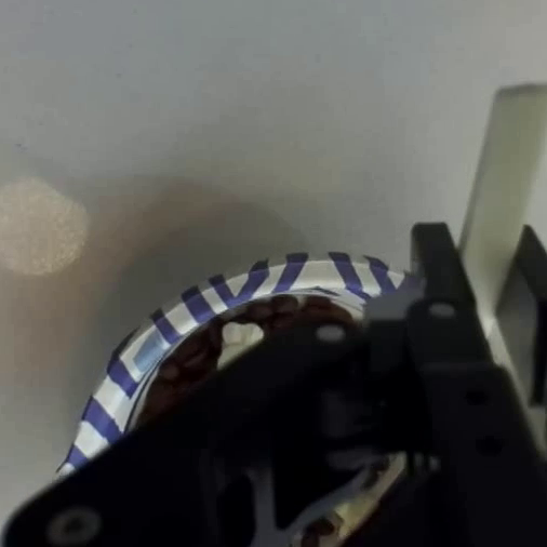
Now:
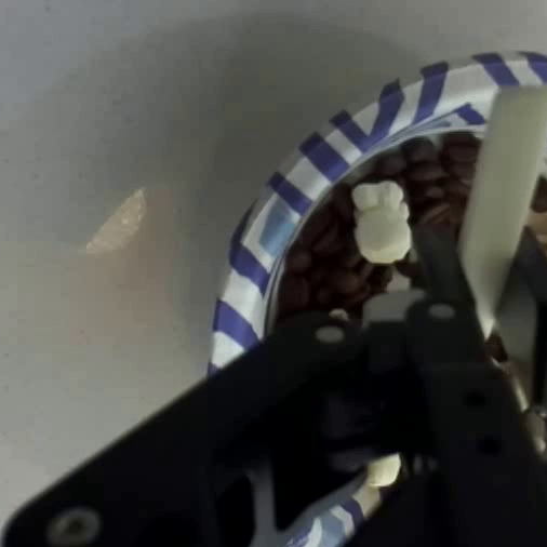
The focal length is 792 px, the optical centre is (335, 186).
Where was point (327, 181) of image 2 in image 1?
[195, 323]
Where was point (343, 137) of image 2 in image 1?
[215, 294]
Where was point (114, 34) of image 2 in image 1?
[63, 173]
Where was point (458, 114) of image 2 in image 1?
[313, 289]
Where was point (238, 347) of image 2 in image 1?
[97, 434]
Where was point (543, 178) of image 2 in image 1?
hidden
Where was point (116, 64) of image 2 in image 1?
[59, 195]
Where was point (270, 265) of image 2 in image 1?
[139, 377]
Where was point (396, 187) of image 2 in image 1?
[258, 330]
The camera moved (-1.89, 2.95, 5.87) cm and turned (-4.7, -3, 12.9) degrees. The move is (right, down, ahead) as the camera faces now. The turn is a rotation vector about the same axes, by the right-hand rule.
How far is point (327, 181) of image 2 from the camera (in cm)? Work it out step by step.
In image 1: (195, 323)
Lens distortion: small
With the camera's turn undone = (195, 323) rotated by (4.7, 3, -12.9) degrees = (265, 279)
Disparity in y = 279 - 181 = 98 px
Pixels from centre = 279 - 186 = 93 px
Depth = (focal length * move down - pixels from centre * move ahead) / disparity = (792 * 2.95 - 93 * 5.87) / 98 = (2336.4 - 545.91) / 98 = 1790.49 / 98 = 18.3 cm
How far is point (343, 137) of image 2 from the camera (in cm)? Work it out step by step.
In image 1: (215, 294)
Lens distortion: small
With the camera's turn undone = (215, 294) rotated by (4.7, 3, -12.9) degrees = (277, 248)
Disparity in y = 248 - 137 = 111 px
Pixels from centre = 248 - 186 = 62 px
Depth = (focal length * move down - pixels from centre * move ahead) / disparity = (792 * 2.95 - 62 * 5.87) / 111 = (2336.4 - 363.94) / 111 = 1972.46 / 111 = 17.8 cm
